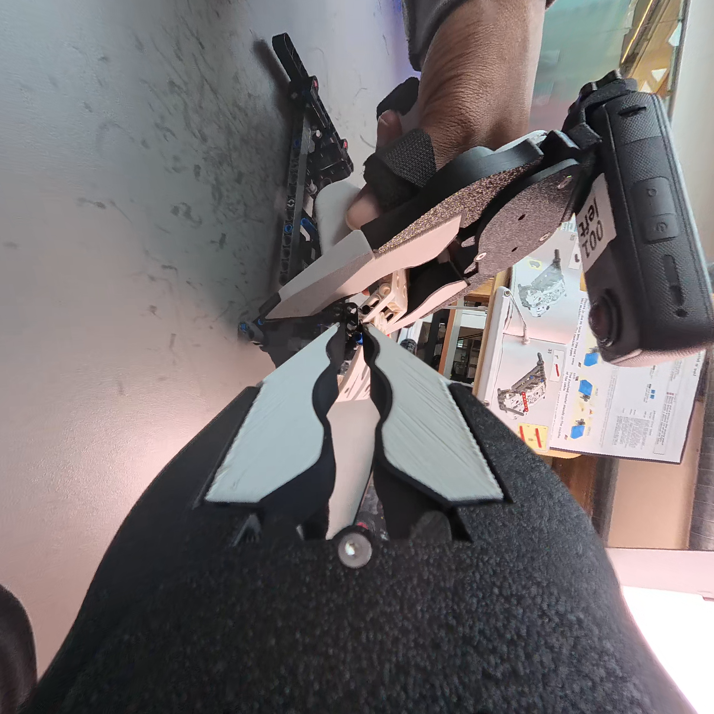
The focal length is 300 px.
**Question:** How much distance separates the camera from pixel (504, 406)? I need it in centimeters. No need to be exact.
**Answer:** 52 centimeters, roughly.

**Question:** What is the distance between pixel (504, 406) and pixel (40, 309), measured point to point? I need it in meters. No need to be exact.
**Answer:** 0.57 meters

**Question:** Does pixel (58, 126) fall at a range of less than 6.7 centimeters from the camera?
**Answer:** Nope

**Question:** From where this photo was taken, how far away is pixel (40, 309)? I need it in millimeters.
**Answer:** Pixel (40, 309) sits about 97 millimeters away.

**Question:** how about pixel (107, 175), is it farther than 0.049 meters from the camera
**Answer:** Yep

